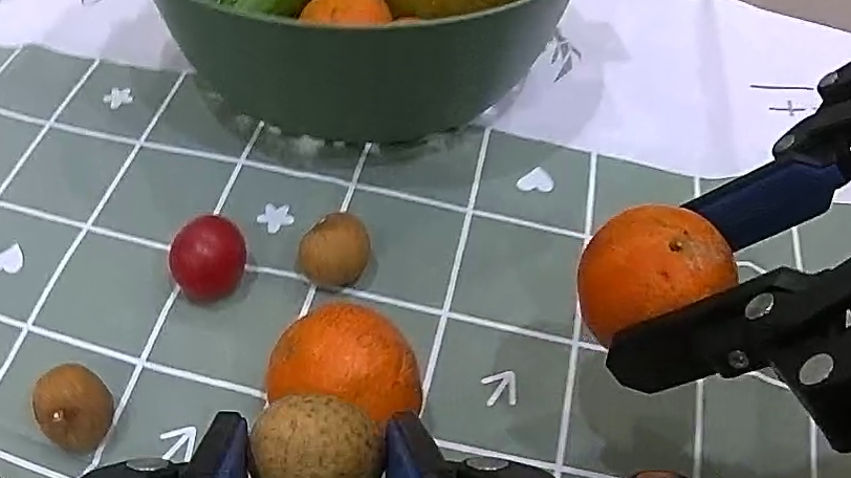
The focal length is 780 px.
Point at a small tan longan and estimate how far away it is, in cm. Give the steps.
Pixel: (73, 408)
Opposite edges: (41, 375), (103, 438)
Apparent span = sqrt((103 - 41)**2 + (438 - 375)**2) = 88 px
Real span ~ 2.7 cm
Distance = focal length * real span / apparent span = 780 * 2.7 / 88 = 23.9 cm
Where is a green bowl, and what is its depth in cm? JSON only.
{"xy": [364, 71], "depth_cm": 25.9}
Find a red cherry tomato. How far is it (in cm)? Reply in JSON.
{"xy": [209, 257], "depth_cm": 26.4}
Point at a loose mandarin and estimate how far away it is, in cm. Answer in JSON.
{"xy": [345, 365], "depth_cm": 21.3}
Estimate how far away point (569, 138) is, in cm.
32.7
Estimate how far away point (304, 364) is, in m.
0.217
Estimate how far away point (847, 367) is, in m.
0.109
